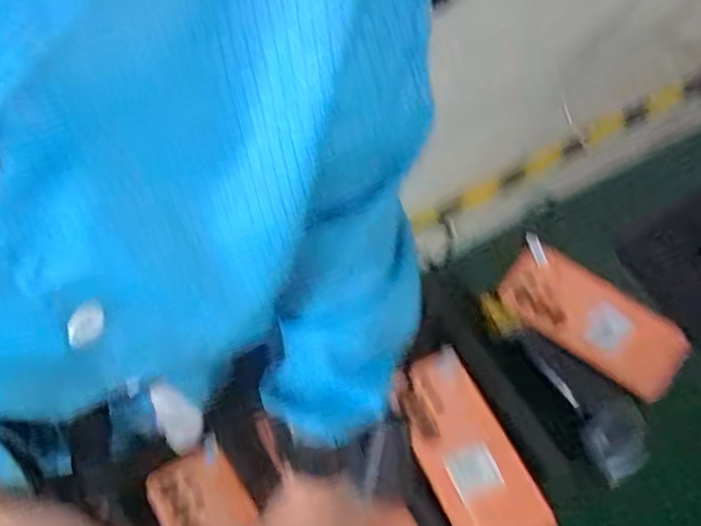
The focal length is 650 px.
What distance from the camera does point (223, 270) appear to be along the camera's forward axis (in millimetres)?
317

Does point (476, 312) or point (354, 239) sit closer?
point (354, 239)

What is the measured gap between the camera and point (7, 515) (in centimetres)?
37.9

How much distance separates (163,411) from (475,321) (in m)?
0.32

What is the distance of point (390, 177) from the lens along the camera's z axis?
0.37 m

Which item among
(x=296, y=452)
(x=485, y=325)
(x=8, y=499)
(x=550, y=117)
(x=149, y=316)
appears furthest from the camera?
(x=550, y=117)

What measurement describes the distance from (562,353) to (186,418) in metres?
0.36

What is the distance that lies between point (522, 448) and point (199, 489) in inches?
11.32

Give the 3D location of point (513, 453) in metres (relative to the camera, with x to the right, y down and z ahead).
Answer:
(0.136, 0.165, 0.577)

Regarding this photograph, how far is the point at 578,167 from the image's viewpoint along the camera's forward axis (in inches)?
62.93

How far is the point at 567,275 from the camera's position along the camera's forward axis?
0.72m

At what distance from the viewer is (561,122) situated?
1.64 metres

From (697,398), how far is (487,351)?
0.26m

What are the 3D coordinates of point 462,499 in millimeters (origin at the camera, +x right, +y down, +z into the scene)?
(93, 203, 563)

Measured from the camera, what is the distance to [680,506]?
2.467 ft

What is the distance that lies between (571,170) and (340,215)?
1.33 meters

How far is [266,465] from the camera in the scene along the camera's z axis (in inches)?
22.23

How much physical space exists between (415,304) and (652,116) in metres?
1.36

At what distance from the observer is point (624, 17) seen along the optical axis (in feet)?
5.55

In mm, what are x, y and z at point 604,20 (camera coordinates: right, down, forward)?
(574, -556, 1708)

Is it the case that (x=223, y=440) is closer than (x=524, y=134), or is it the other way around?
(x=223, y=440)

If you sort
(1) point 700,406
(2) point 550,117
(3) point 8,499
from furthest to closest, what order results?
(2) point 550,117 → (1) point 700,406 → (3) point 8,499

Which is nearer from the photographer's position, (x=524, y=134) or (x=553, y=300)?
(x=553, y=300)
